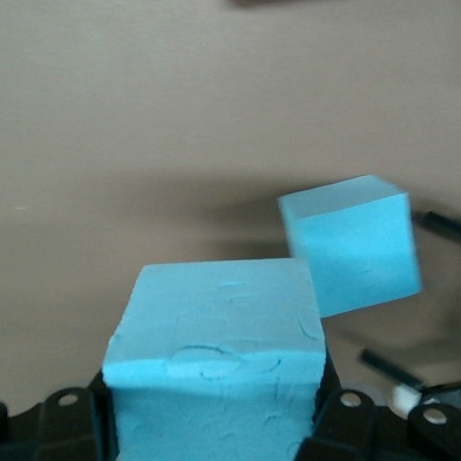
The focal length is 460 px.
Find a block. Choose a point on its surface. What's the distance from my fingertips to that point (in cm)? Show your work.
Where the fingertips would meet: pixel (223, 357), depth: about 16.4 cm
Block: pixel (214, 365), depth: about 12.2 cm
Ahead = object depth - fingertip depth = 12.2 - 16.4 = -4.2 cm
Right of the fingertips: about 0.0 cm
Down from the fingertips: about -1.4 cm
Distance = sqrt(ahead^2 + right^2 + down^2) = sqrt((-4.2)^2 + 0.0^2 + (-1.4)^2) = 4.4 cm
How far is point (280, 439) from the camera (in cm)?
12.8
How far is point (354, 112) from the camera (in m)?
0.291
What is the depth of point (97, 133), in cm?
28.1
